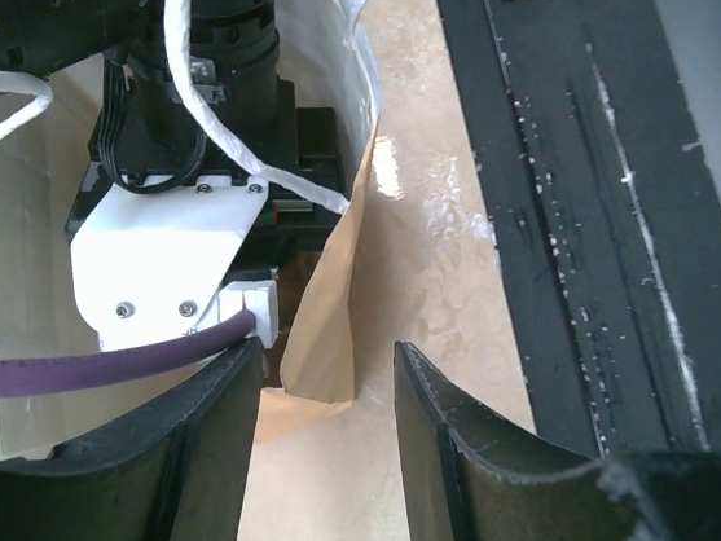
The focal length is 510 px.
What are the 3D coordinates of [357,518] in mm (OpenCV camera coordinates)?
(-2, 194, 393)

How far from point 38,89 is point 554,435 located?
0.36 metres

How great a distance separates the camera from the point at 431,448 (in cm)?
8.0

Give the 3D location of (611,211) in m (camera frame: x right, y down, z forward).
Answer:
(0.181, -0.042, 0.363)

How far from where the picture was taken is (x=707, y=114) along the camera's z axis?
350mm

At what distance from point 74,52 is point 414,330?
1.026 ft

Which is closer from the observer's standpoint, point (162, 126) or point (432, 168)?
point (162, 126)

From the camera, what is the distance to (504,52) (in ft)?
1.33

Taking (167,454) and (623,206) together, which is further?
(623,206)

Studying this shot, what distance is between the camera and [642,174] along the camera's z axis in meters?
0.36

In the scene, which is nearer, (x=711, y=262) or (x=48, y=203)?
(x=48, y=203)

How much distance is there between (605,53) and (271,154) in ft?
0.99

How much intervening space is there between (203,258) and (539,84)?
1.085 ft

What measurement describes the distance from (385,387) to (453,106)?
0.771 feet

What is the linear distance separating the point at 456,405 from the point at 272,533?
15.04 inches

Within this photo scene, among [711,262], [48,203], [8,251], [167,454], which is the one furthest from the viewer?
[711,262]

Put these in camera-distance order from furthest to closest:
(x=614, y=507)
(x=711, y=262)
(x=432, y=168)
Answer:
(x=432, y=168), (x=711, y=262), (x=614, y=507)

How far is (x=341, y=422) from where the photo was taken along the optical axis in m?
0.41

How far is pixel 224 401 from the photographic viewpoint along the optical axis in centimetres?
10.0

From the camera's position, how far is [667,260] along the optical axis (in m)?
0.35

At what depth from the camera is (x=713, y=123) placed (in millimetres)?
348

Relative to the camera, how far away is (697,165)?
347 mm

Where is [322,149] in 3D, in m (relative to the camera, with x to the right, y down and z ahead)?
(-0.018, -0.057, 0.238)
